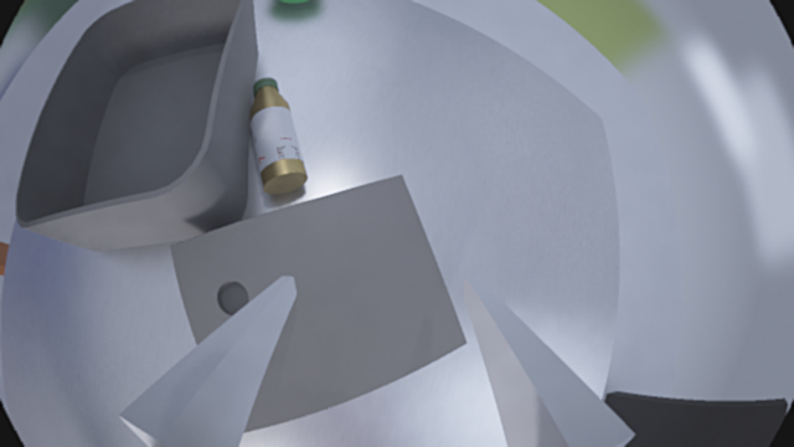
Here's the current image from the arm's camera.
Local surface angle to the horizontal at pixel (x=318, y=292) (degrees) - 0 degrees
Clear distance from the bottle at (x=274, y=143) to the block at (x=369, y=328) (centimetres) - 4.0 centimetres
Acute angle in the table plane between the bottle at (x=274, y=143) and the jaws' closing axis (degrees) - 69 degrees
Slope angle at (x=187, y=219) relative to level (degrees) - 90 degrees
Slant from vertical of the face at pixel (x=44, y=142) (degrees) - 0 degrees
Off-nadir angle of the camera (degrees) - 22 degrees
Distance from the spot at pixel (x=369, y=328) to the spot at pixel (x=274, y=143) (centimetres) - 18.1 centimetres
